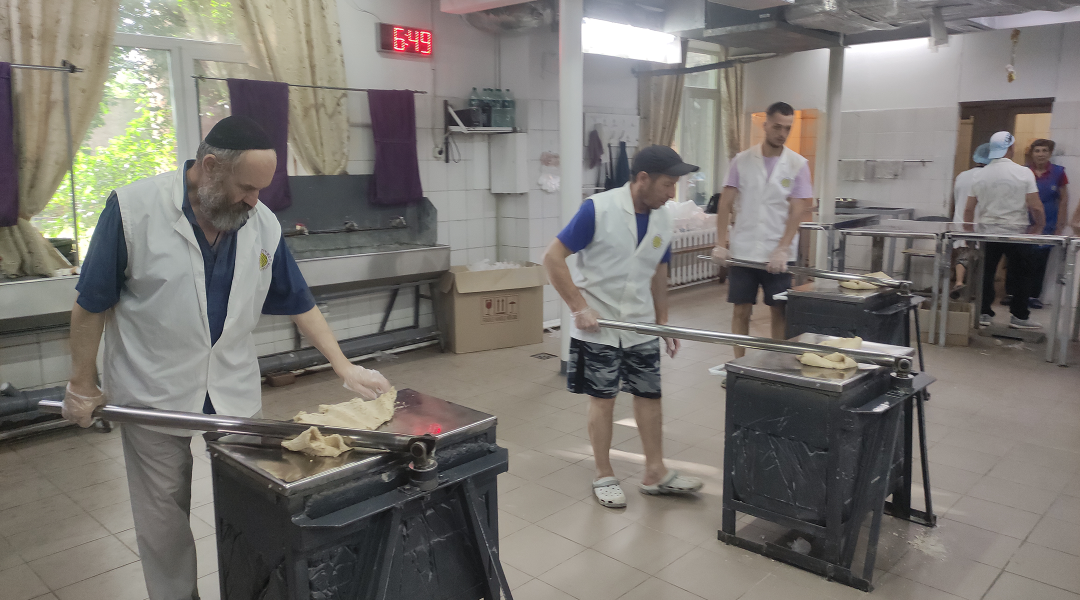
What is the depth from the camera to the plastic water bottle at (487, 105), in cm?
575.8
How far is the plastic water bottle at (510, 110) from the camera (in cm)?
585.5
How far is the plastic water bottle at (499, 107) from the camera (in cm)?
579.3
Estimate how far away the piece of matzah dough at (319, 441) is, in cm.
163.9
